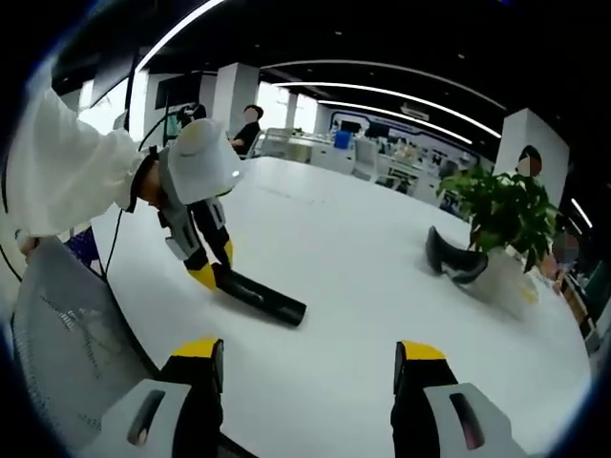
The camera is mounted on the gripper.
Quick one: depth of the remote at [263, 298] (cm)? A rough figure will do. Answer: 25
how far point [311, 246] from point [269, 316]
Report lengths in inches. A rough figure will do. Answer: 8
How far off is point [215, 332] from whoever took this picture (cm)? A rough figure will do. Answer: 22
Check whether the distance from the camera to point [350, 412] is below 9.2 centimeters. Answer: no
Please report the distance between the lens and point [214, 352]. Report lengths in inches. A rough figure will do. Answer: 3
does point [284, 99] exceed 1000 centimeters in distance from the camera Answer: no
